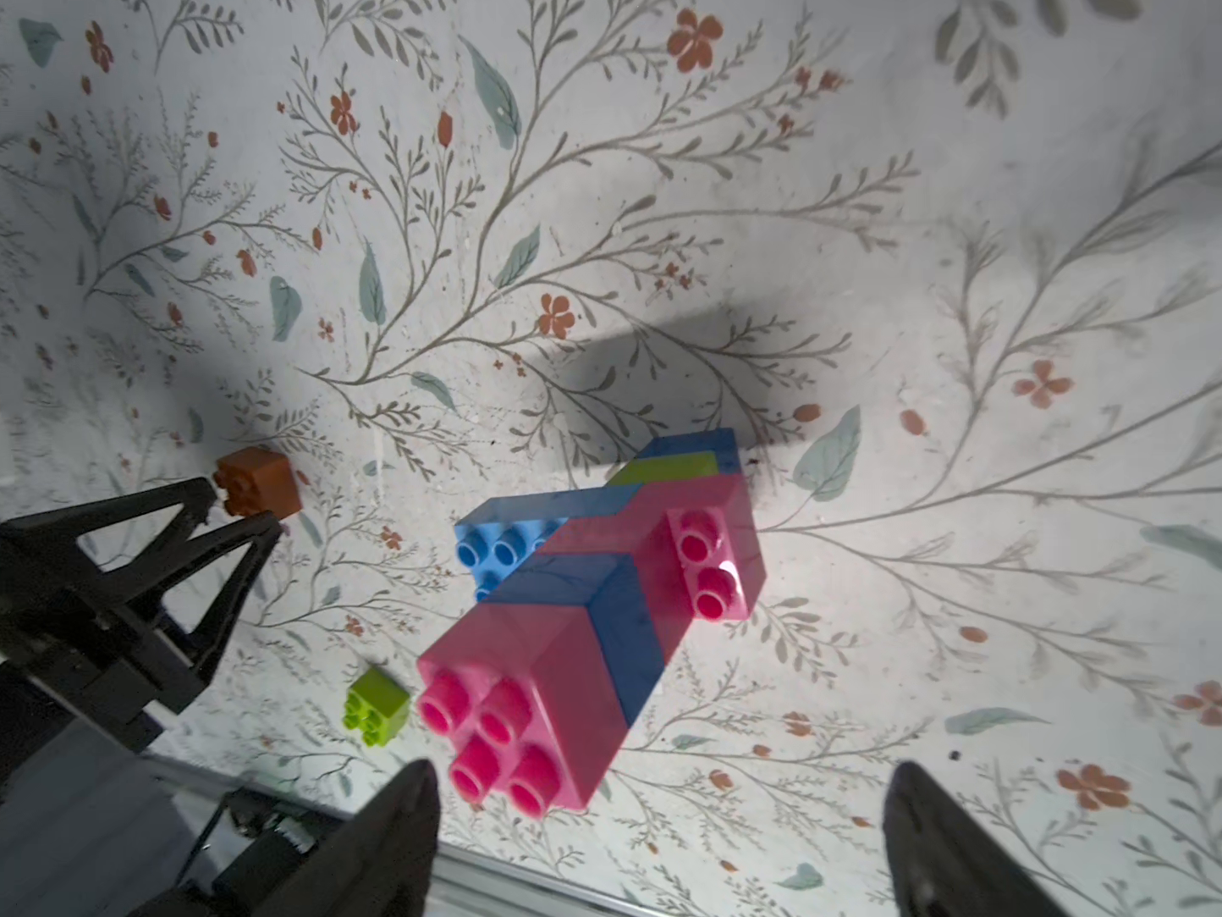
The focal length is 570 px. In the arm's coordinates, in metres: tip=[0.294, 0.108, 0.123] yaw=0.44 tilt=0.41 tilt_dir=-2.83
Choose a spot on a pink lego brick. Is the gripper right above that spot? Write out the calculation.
Pink lego brick: at (519, 698)
Where the gripper would land: (809, 495)
Error right in the picture ≈ -0.030 m
Error up in the picture ≈ 0.007 m (measured in the arm's xy plane; from this camera angle, the point appears below the landing spot)
Picture right, in the arm's axes = (cos(yaw), sin(yaw)) = (cos(0.44), sin(0.44)) = (0.905, 0.426)
Picture up, in the arm's axes = (-sin(yaw), cos(yaw)) = (-0.426, 0.905)
Move = error right × picture right + error up × picture up = -0.030 × (0.905, 0.426) + 0.007 × (-0.426, 0.905) = (-0.030, -0.006) m
Target = tip + move = (0.294, 0.108) + (-0.030, -0.006) = (0.264, 0.102) m
Distance to move = √((-0.030)² + (-0.006)²) = 0.031 m
Lined up (within 0.02 m)? 0.031 ≥ 0.02, so no
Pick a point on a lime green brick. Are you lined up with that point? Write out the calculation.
Lime green brick: at (688, 466)
Where the gripper would land: (809, 495)
Error right in the picture ≈ -0.033 m
Error up in the picture ≈ 0.015 m
Picture right, in the arm's axes = (cos(yaw), sin(yaw)) = (cos(0.44), sin(0.44)) = (0.905, 0.426)
Picture up, in the arm's axes = (-sin(yaw), cos(yaw)) = (-0.426, 0.905)
Move = error right × picture right + error up × picture up = -0.033 × (0.905, 0.426) + 0.015 × (-0.426, 0.905) = (-0.036, 0.000) m
Target = tip + move = (0.294, 0.108) + (-0.036, 0.000) = (0.258, 0.108) m
Distance to move = √((-0.036)² + 0.000²) = 0.036 m
Lined up (within 0.02 m)? 0.036 ≥ 0.02, so no
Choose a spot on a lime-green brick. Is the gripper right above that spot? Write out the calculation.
Lime-green brick: at (378, 702)
Where the gripper would land: (809, 495)
Error right in the picture ≈ -0.237 m
Error up in the picture ≈ -0.172 m
Picture right, in the arm's axes = (cos(yaw), sin(yaw)) = (cos(0.44), sin(0.44)) = (0.905, 0.426)
Picture up, in the arm's axes = (-sin(yaw), cos(yaw)) = (-0.426, 0.905)
Move = error right × picture right + error up × picture up = -0.237 × (0.905, 0.426) + (-0.172) × (-0.426, 0.905) = (-0.141, -0.257) m
Target = tip + move = (0.294, 0.108) + (-0.141, -0.257) = (0.153, -0.149) m
Distance to move = √((-0.141)² + (-0.257)²) = 0.293 m
Lined up (within 0.02 m)? 0.293 ≥ 0.02, so no
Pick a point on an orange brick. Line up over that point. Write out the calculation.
Orange brick: at (254, 476)
Where the gripper would land: (809, 495)
Error right in the picture ≈ -0.277 m
Error up in the picture ≈ -0.037 m (measured in the arm's xy plane; from this camera angle, the point appears above the landing spot)
Picture right, in the arm's axes = (cos(yaw), sin(yaw)) = (cos(0.44), sin(0.44)) = (0.905, 0.426)
Picture up, in the arm's axes = (-sin(yaw), cos(yaw)) = (-0.426, 0.905)
Move = error right × picture right + error up × picture up = -0.277 × (0.905, 0.426) + (-0.037) × (-0.426, 0.905) = (-0.235, -0.151) m
Target = tip + move = (0.294, 0.108) + (-0.235, -0.151) = (0.059, -0.043) m
Distance to move = √((-0.235)² + (-0.151)²) = 0.279 m
Already lined up (within 0.02 m)? 0.279 ≥ 0.02, so no
